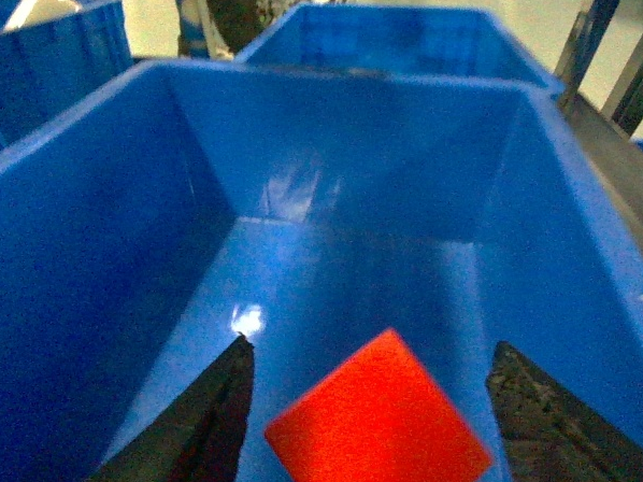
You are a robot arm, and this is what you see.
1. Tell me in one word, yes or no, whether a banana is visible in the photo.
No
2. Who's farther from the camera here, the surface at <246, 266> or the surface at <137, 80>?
the surface at <246, 266>
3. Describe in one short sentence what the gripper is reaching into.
The gripper is reaching into an open blue plastic bin.
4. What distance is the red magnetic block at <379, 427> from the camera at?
9.8 centimeters
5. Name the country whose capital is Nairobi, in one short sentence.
Nairobi is the capital of Kenya.
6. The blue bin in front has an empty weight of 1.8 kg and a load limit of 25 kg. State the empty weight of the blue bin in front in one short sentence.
The blue bin in front weighs 1.8 kg when empty.
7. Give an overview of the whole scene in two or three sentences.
An open blue bin with smooth, slightly shiny walls fills most of the view. A bright red, block-like object is at the bottom of the photo between two dark, blurry gripper fingers. Another blue container is visible behind the bin.
